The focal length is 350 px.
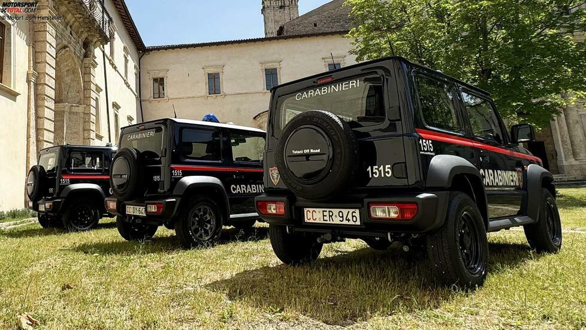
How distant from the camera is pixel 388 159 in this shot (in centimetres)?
294

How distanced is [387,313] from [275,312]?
0.84m

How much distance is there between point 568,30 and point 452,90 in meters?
13.4

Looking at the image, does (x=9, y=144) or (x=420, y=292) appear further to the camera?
(x=9, y=144)

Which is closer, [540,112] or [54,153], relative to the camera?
[54,153]

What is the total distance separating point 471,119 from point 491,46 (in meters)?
11.2

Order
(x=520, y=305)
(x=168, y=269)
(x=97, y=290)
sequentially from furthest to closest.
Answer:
1. (x=168, y=269)
2. (x=97, y=290)
3. (x=520, y=305)

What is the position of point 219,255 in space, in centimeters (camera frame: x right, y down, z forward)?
(-103, 126, 493)

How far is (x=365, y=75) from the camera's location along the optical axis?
326 cm

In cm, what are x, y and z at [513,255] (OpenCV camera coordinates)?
(271, 111, 434)

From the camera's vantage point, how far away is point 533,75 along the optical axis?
1225cm

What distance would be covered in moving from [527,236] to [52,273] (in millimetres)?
5669

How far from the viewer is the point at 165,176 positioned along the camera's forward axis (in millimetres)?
5422

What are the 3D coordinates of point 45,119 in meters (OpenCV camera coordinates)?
(-9.13, -1.69, 13.00)

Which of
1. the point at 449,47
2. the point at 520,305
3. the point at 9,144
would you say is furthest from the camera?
the point at 449,47

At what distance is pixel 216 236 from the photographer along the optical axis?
5.88 metres

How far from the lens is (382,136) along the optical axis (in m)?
3.01

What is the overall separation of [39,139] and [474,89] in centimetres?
1433

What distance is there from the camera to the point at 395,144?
291 centimetres

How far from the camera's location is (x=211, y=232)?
5.88 metres

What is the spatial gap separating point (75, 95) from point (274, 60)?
17568 mm

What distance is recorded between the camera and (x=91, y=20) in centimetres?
1683

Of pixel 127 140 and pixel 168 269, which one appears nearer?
pixel 168 269
